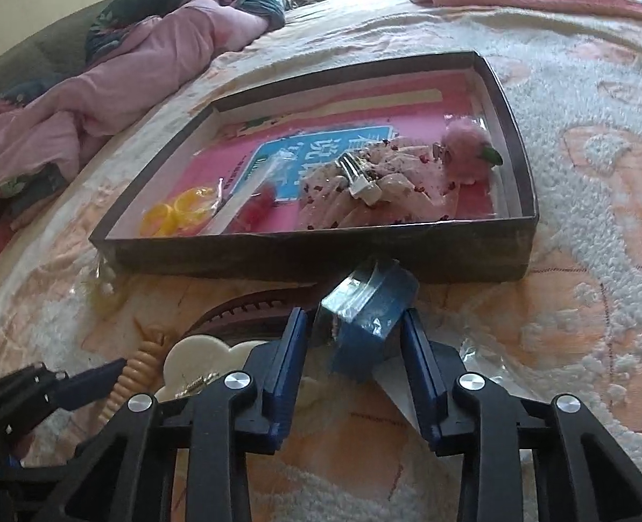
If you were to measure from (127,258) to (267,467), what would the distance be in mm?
181

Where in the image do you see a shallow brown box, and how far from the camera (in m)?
(336,255), 0.145 m

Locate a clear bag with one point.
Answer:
[371, 314]

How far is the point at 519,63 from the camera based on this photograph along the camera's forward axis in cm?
27.1

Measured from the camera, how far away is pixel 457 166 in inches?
6.27

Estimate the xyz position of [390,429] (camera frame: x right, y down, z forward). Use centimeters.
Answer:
(2.3, 6.1, 10.6)

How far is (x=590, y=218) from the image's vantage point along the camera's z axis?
0.430 feet

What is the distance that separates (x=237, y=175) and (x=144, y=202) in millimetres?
97

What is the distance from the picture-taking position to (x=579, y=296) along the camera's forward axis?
0.363ft

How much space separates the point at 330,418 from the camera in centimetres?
11.7

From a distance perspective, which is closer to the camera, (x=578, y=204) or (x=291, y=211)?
(x=578, y=204)

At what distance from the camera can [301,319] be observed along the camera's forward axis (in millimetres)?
111

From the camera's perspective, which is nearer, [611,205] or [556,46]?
[611,205]

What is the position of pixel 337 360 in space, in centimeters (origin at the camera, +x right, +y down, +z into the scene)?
(0.5, 3.5, 11.2)

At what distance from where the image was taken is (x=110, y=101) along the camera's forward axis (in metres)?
0.609

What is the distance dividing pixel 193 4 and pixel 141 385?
3.257 ft

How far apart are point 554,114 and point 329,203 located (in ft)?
0.660

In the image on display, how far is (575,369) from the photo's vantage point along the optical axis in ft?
0.304
